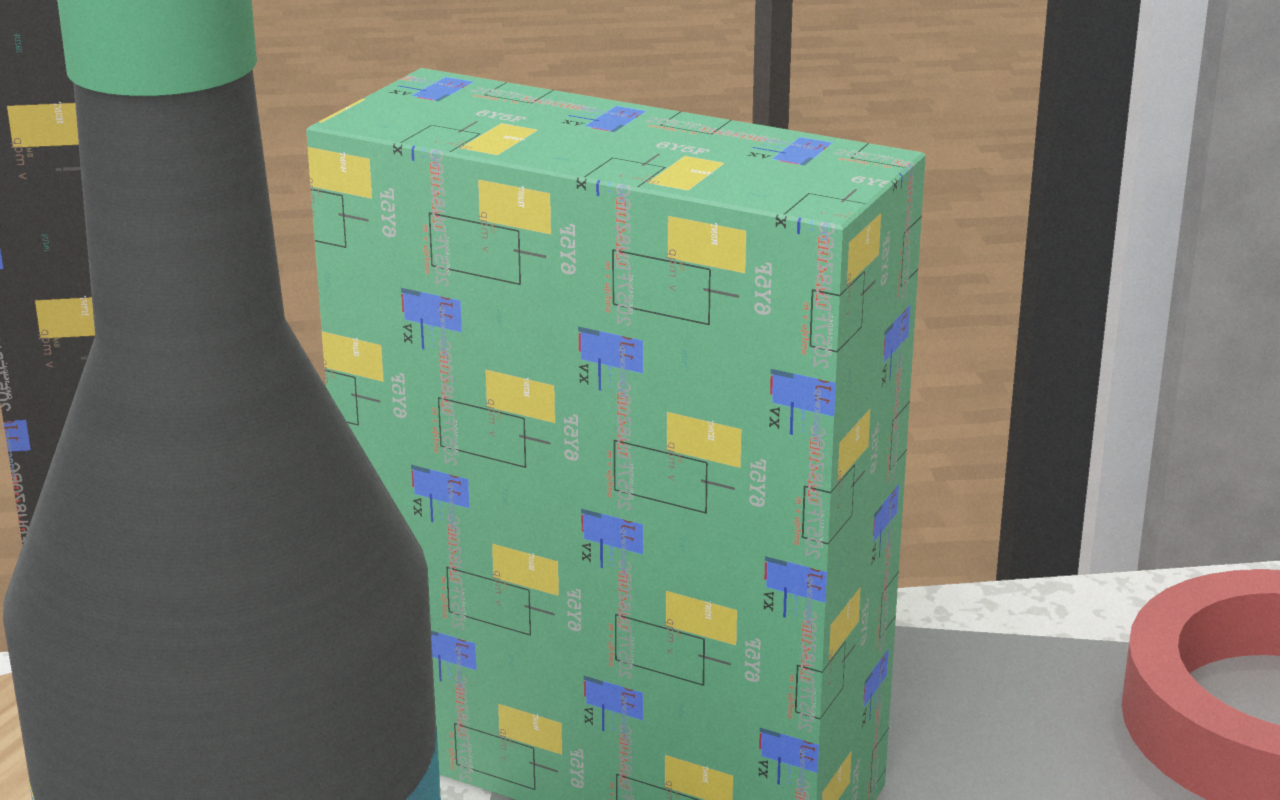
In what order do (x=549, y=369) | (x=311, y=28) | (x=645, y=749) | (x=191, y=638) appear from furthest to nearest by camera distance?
1. (x=311, y=28)
2. (x=645, y=749)
3. (x=549, y=369)
4. (x=191, y=638)

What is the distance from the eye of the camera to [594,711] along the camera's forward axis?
596mm

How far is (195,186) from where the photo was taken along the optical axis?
1.100ft

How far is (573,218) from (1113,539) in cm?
170.7

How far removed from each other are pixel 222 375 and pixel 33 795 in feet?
0.310

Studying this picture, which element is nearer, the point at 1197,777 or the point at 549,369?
the point at 549,369

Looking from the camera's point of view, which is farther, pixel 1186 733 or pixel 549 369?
pixel 1186 733

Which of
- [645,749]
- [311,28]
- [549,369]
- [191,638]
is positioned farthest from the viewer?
[311,28]

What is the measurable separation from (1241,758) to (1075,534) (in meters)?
1.716

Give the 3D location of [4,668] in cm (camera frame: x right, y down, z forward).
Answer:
(-20.7, 8.8, 69.0)

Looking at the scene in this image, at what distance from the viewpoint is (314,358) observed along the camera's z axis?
303.5cm

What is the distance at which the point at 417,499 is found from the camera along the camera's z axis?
594mm

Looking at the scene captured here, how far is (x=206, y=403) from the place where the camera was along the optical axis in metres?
0.348

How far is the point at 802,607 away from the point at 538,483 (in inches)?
3.14

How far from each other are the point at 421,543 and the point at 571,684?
0.058 meters

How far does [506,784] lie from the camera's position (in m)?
0.625

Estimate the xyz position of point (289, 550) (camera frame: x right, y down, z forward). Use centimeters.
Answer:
(-5.9, 2.5, 35.5)

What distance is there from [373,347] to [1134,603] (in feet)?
0.969

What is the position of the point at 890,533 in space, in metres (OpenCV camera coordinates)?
(0.069, 0.037, 0.582)

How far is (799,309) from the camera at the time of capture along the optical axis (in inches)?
20.09

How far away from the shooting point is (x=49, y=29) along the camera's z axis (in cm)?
179.3

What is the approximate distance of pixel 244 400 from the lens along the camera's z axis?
1.152 ft

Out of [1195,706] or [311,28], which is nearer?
[1195,706]
